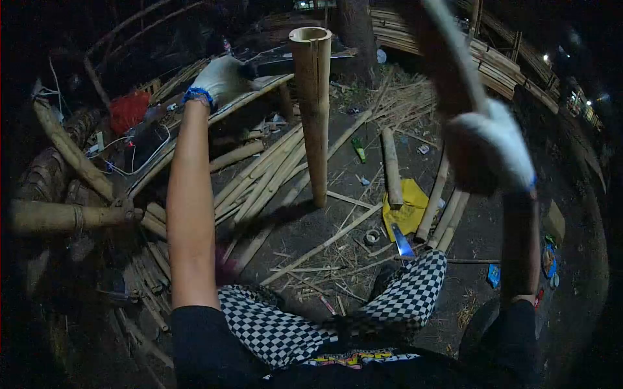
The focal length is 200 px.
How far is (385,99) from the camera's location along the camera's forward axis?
1.50m

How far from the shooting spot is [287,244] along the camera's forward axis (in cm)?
108.1

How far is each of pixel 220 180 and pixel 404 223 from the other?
1262 millimetres

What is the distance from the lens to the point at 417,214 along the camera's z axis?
1.12 meters

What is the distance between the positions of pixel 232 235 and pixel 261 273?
0.27 m

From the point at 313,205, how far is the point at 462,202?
3.260ft

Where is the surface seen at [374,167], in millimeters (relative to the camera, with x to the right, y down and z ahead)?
(382, -224, 1282)

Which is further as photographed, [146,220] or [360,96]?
[360,96]

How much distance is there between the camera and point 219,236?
109.2 cm

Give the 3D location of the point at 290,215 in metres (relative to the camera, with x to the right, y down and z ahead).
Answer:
(-0.150, 0.084, 1.132)

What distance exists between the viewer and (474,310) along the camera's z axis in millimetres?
808

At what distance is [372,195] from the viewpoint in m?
1.19

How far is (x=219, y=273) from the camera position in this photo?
1027 mm

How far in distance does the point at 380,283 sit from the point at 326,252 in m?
0.35

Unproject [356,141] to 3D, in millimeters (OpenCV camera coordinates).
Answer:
(275, -416, 1339)

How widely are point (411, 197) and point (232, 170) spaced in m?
1.23

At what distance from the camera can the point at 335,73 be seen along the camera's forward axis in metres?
1.66

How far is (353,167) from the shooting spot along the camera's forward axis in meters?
1.26

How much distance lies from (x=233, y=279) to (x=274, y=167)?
752 millimetres
